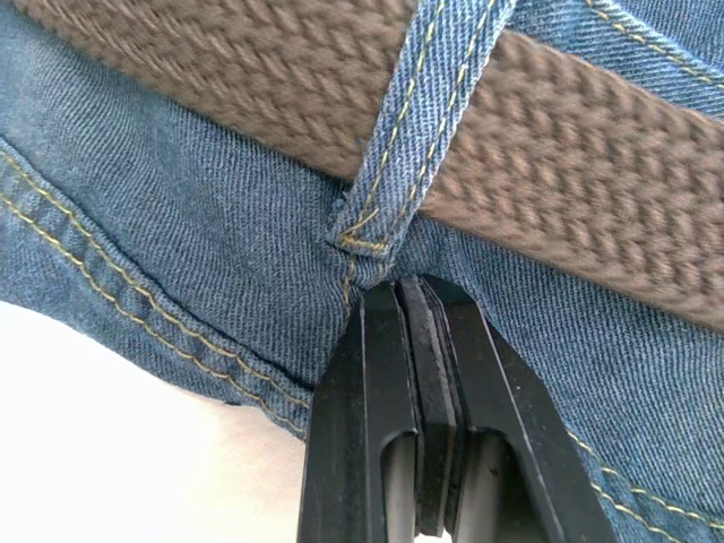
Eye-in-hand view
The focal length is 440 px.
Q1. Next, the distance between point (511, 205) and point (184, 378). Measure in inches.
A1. Somewhere around 2.9 inches.

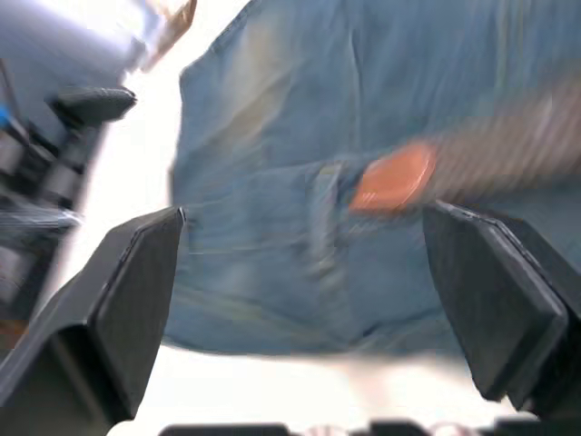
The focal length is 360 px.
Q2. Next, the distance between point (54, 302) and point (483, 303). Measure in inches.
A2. Somewhere around 3.2 inches.

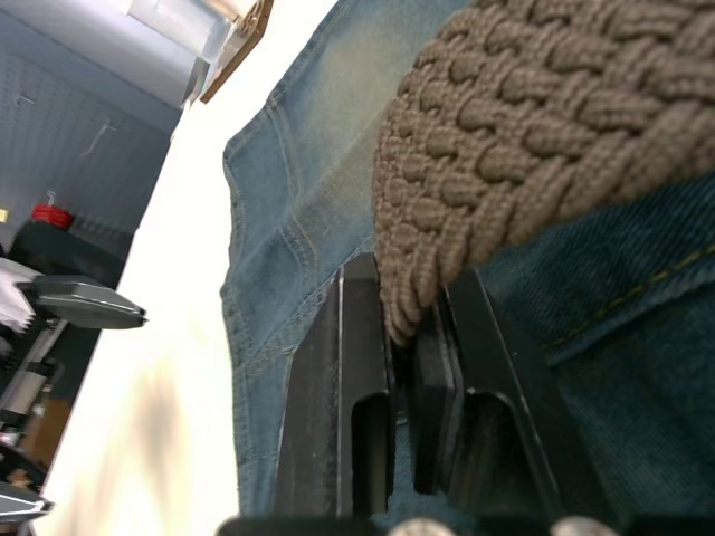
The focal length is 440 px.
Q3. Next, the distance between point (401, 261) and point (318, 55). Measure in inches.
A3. Somewhere around 11.5 inches.

